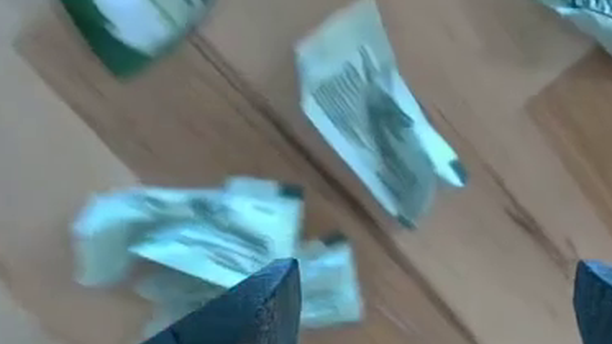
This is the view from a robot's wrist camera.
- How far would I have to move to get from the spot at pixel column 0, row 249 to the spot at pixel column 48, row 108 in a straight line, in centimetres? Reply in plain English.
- The real-world distance between the spot at pixel column 0, row 249 and the spot at pixel column 48, row 108 is approximately 4.3 centimetres.
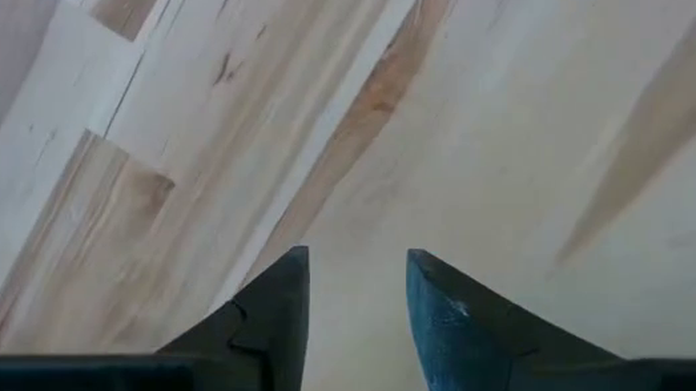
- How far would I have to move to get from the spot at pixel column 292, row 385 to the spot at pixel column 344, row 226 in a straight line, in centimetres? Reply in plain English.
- The real-world distance between the spot at pixel column 292, row 385 and the spot at pixel column 344, row 226 is approximately 9.7 centimetres.
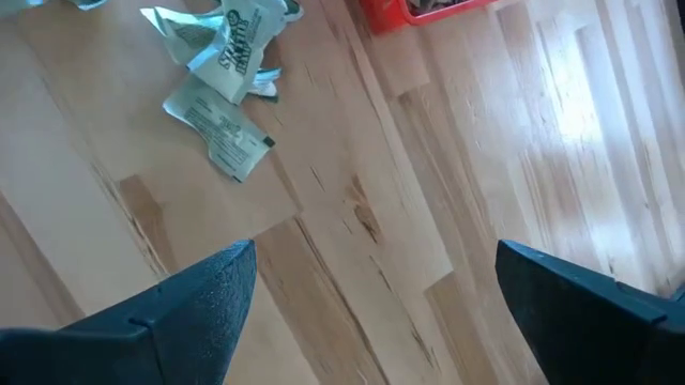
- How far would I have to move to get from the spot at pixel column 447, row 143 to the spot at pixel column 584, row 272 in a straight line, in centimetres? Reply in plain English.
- The real-world distance between the spot at pixel column 447, row 143 and the spot at pixel column 584, row 272 is approximately 20.2 centimetres.
